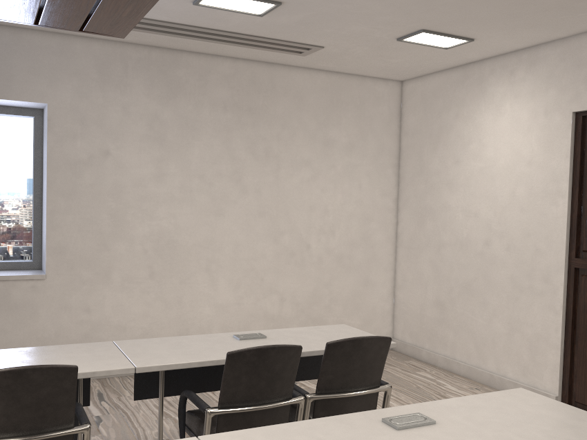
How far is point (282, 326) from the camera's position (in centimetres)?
612

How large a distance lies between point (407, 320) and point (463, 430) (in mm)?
4394

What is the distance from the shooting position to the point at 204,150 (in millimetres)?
5680

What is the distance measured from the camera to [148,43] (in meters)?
5.35

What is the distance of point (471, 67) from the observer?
574 cm

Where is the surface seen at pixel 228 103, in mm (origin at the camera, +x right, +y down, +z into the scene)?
(-614, -1093, 5771)

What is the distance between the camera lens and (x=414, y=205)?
254 inches

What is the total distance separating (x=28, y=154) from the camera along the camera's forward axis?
17.7ft

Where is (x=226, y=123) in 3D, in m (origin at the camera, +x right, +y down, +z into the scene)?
(-0.63, -0.91, 5.77)

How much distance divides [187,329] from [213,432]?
2885mm

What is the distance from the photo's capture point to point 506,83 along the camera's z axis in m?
5.35

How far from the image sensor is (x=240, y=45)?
5268 mm

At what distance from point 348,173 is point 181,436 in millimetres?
3874

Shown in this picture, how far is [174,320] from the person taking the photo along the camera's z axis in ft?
18.4

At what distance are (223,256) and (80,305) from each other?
4.45 feet

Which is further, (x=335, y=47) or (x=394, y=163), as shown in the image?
(x=394, y=163)

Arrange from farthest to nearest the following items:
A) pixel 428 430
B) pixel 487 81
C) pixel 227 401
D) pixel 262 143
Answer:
1. pixel 262 143
2. pixel 487 81
3. pixel 227 401
4. pixel 428 430

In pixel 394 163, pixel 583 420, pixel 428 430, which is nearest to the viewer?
pixel 428 430

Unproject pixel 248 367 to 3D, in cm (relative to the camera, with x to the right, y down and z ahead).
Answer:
(-20, 66, 272)

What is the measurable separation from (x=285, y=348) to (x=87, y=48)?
3583 mm

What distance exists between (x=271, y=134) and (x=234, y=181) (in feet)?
1.97

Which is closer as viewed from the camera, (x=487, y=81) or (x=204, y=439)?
(x=204, y=439)

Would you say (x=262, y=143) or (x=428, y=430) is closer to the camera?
(x=428, y=430)
